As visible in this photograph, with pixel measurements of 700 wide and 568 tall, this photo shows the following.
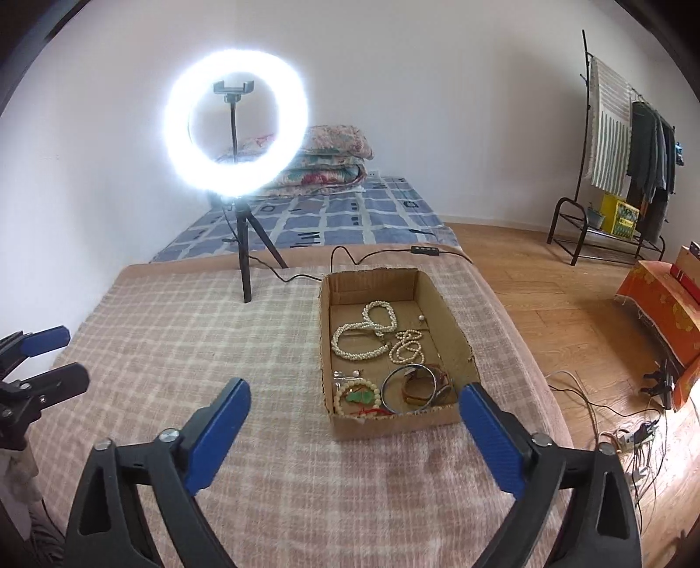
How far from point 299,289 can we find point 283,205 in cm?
67.6

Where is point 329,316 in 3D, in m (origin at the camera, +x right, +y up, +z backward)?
(-0.038, -0.022, -0.436)

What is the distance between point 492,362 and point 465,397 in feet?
0.974

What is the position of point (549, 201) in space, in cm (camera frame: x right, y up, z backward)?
(151.8, 78.8, -155.8)

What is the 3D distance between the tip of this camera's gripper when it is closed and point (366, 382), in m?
0.206

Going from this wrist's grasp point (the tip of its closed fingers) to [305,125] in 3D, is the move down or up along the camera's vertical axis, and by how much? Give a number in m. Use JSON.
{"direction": "up", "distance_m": 0.322}

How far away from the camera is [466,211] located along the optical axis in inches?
66.18

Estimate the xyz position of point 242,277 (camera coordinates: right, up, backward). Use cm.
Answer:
(-21.5, 5.2, -49.6)

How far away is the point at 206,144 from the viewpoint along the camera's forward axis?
998mm

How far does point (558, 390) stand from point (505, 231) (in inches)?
53.71

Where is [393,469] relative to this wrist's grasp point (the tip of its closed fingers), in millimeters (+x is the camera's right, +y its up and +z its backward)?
(42, -141, -118)

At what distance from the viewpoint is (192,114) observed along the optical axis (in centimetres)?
33.5

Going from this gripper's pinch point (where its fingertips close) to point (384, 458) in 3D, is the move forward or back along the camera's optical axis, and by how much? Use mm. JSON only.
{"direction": "forward", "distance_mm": 129}

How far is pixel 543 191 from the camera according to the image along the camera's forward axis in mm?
1516

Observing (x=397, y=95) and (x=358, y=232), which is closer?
(x=358, y=232)

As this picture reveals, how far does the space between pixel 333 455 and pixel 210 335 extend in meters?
0.294

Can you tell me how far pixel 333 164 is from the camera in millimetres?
1070

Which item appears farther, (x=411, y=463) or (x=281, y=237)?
(x=281, y=237)

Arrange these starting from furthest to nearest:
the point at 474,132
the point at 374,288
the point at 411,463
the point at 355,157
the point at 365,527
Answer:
the point at 474,132 → the point at 355,157 → the point at 374,288 → the point at 411,463 → the point at 365,527

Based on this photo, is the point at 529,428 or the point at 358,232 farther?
the point at 358,232

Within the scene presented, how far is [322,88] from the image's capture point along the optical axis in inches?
47.06

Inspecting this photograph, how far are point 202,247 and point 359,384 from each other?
703 mm

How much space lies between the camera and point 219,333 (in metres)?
0.419

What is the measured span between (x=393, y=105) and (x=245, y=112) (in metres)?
0.883

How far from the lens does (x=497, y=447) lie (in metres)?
0.072

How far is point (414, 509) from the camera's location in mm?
205

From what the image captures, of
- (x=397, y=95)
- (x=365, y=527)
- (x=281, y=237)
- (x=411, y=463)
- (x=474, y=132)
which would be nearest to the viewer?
(x=365, y=527)
